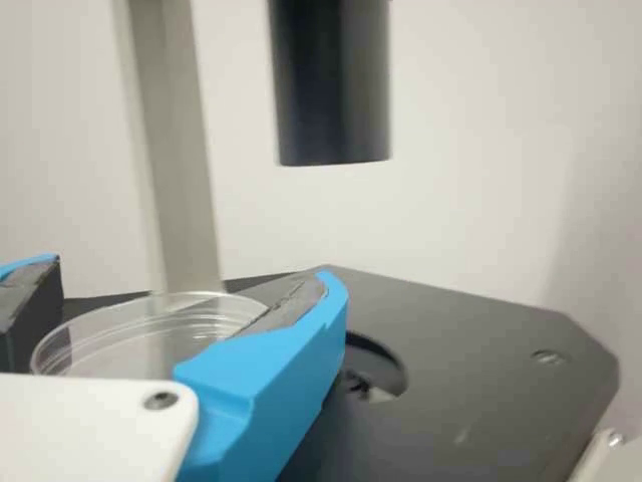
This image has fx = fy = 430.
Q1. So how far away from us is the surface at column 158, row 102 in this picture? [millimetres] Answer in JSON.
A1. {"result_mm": 239}

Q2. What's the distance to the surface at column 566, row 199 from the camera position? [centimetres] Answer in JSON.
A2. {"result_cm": 36.5}

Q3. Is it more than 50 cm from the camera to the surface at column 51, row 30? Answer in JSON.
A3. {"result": true}

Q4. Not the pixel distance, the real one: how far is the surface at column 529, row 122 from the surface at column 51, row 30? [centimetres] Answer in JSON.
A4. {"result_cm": 72.6}

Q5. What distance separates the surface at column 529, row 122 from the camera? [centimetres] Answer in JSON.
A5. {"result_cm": 37.6}

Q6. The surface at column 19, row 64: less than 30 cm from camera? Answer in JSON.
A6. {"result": false}

